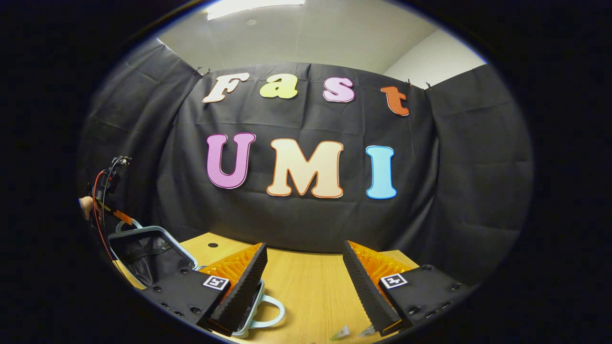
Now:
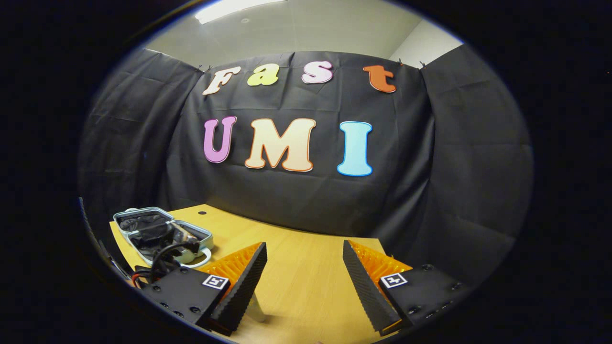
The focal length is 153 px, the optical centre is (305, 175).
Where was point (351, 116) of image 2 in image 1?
[375, 140]
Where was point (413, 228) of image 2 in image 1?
[423, 238]
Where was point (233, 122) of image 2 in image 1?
[251, 141]
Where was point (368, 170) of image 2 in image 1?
[393, 192]
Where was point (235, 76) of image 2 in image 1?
[243, 83]
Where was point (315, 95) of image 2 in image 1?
[339, 115]
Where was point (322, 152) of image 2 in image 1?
[351, 177]
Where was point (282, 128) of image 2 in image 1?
[308, 151]
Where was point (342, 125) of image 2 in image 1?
[368, 149]
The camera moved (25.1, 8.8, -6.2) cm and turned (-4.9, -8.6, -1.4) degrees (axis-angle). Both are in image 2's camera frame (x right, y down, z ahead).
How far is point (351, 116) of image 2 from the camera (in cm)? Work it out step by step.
Match in image 1: (375, 140)
Lens distortion: too large to triangulate
Depth by eye ≈ 73.2 cm
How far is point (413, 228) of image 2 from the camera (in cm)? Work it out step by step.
Match in image 1: (423, 238)
Lens distortion: too large to triangulate
Depth by eye ≈ 71.1 cm
